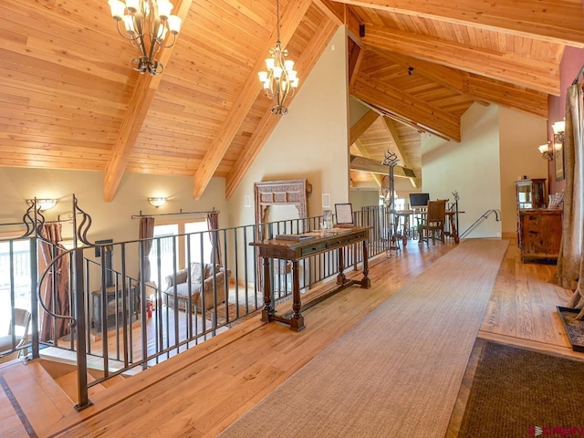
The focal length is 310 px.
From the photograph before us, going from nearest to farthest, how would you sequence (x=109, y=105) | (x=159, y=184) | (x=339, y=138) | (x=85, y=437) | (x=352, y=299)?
(x=85, y=437), (x=352, y=299), (x=109, y=105), (x=339, y=138), (x=159, y=184)

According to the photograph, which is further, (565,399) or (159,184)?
(159,184)

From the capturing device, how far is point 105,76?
4801mm

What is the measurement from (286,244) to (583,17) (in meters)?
3.62

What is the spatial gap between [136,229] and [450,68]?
25.9ft

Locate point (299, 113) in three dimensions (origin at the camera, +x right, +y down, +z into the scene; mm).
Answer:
(170, -2310, 6762)

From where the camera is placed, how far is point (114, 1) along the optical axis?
271 centimetres

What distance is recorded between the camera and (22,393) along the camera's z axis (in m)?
1.94

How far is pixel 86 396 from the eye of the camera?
180 cm

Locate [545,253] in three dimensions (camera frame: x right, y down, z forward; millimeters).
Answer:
(3854, 521, 4695)

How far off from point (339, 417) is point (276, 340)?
1.02 metres

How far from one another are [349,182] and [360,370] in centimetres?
449

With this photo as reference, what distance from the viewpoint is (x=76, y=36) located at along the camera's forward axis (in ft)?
13.7

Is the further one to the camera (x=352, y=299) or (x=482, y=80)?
(x=482, y=80)

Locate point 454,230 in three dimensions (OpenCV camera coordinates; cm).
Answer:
(393, 28, 745)

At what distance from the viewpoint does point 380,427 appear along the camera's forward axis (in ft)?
5.16

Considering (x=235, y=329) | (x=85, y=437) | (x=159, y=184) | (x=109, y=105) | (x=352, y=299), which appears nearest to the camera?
(x=85, y=437)

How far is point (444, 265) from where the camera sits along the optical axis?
5.05 meters

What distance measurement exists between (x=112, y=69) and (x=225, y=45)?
6.27ft

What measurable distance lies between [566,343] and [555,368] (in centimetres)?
47

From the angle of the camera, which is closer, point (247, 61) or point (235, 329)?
point (235, 329)

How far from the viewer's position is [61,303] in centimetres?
585

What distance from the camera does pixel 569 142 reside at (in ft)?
11.0
